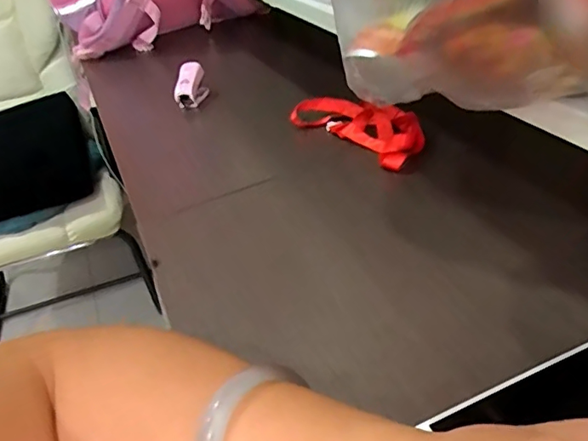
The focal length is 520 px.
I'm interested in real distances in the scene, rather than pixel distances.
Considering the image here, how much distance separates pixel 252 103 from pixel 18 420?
580mm

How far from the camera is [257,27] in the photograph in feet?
3.063

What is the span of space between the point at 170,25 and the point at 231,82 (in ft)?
0.881

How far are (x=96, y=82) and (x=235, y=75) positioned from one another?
0.365 meters

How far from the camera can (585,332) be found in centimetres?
28.3

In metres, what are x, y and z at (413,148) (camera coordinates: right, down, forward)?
(0.112, -0.067, 0.482)

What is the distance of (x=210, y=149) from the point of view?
28.73 inches

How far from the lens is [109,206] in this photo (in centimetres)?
134.5

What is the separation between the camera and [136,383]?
24.7 cm

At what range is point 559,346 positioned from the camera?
0.278 m

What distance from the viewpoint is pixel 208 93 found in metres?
0.688

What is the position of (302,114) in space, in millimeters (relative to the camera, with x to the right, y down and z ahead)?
(9, -113, 558)

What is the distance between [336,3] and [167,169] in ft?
1.676

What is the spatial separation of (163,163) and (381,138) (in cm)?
32.8

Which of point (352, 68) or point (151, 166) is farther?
point (151, 166)

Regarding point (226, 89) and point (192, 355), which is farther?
point (226, 89)

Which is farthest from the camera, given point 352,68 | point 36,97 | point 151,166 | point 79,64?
point 36,97

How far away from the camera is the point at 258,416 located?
8.34 inches

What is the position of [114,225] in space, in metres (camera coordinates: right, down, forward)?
(-0.459, 0.012, 1.377)

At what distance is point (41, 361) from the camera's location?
0.861 ft

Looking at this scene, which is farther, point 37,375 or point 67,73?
point 67,73

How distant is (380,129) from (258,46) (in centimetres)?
44.6

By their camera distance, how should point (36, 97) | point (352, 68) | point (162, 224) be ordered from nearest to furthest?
point (352, 68)
point (162, 224)
point (36, 97)
